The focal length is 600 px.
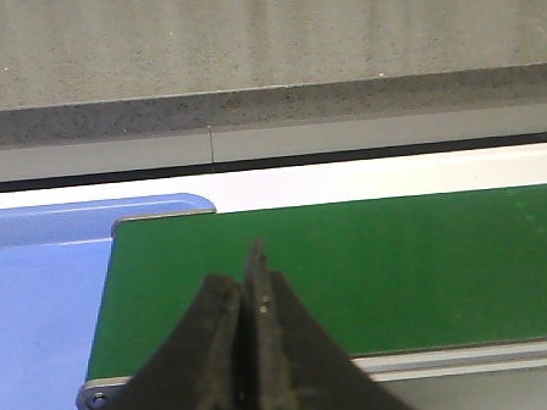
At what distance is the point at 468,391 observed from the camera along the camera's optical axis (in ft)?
1.333

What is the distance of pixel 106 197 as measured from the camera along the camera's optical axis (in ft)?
1.970

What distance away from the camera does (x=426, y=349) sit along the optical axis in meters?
0.346

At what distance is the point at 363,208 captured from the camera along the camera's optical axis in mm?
457

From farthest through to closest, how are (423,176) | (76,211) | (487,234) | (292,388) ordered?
(423,176)
(76,211)
(487,234)
(292,388)

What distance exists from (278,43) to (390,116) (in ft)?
0.529

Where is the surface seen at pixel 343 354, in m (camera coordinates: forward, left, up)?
(0.084, -0.009, -0.020)

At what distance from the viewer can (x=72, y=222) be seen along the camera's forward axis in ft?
1.739

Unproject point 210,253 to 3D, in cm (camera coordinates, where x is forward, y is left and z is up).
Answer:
(41.8, 4.4, -3.4)

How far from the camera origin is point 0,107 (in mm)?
566

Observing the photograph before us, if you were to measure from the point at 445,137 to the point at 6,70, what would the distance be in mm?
478

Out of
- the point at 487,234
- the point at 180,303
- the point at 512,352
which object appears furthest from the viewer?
the point at 487,234

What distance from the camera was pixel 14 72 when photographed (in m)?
0.640

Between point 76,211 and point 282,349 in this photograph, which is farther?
point 76,211

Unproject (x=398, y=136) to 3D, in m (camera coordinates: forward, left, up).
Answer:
(0.631, -0.130, 0.072)

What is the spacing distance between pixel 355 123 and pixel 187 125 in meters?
0.172

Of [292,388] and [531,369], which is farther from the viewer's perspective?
[531,369]

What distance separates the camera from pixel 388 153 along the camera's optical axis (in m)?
0.647

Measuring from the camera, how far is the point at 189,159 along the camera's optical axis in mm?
629

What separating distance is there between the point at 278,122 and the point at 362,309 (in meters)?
0.282

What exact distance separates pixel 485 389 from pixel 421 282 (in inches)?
3.36

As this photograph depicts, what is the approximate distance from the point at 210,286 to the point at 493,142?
23.82 inches
